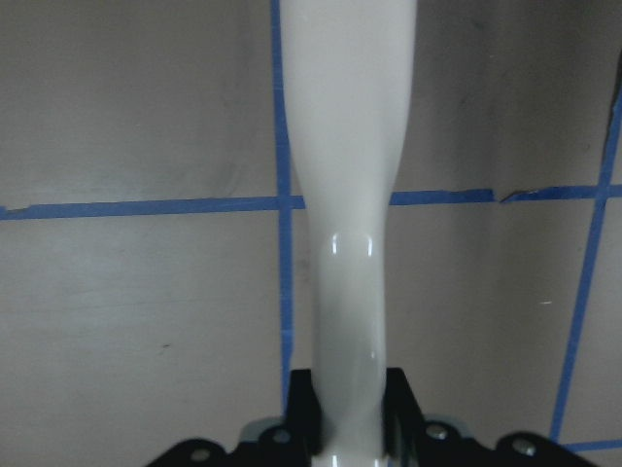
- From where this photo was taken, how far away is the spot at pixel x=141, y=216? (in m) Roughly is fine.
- 0.31 m, roughly.
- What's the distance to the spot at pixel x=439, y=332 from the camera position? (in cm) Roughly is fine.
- Around 36 cm.
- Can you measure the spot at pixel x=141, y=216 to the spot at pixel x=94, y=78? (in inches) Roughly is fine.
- roughly 4 in
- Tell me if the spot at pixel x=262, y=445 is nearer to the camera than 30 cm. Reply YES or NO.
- YES
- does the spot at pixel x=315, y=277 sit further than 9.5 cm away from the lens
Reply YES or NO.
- YES
